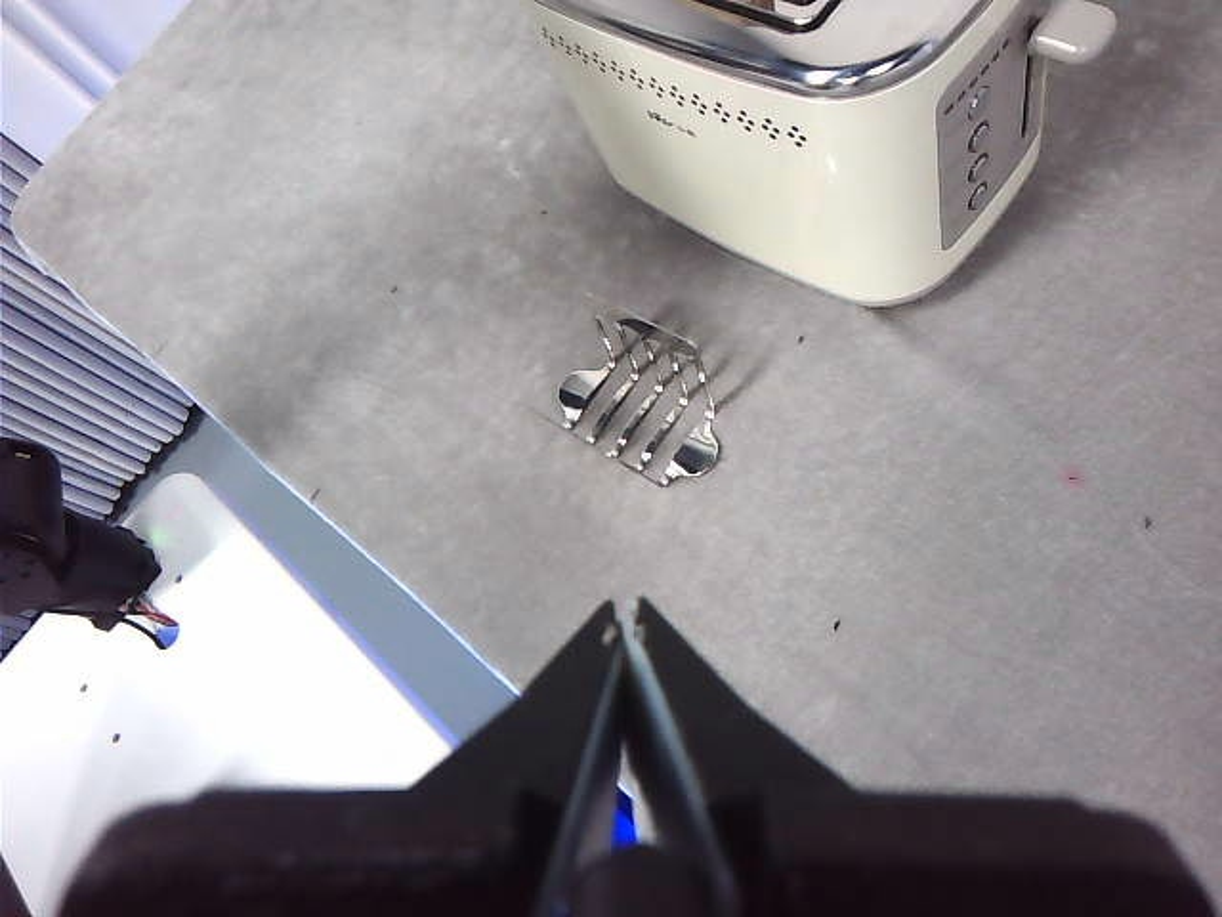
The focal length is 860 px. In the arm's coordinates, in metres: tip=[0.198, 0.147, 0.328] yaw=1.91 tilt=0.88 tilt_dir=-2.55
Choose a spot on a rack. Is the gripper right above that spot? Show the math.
Rack: at (646, 400)
Spot straight below the gripper: (820, 828)
Error right in the image ≈ -0.078 m
Error up in the image ≈ 0.233 m
Image right, in the arm's axes = (cos(yaw), sin(yaw)) = (cos(1.91), sin(1.91)) = (-0.333, 0.943)
Image up, in the arm's axes = (-sin(yaw), cos(yaw)) = (-0.943, -0.333)
Move = error right × image right + error up × image up = -0.078 × (-0.333, 0.943) + 0.233 × (-0.943, -0.333) = (-0.194, -0.151) m
New position = tip + move = (0.198, 0.147) + (-0.194, -0.151) = (0.004, -0.004) m
Length of the move = √((-0.194)² + (-0.151)²) = 0.246 m
Lined up (within 0.02 m)? 0.246 ≥ 0.02, so no
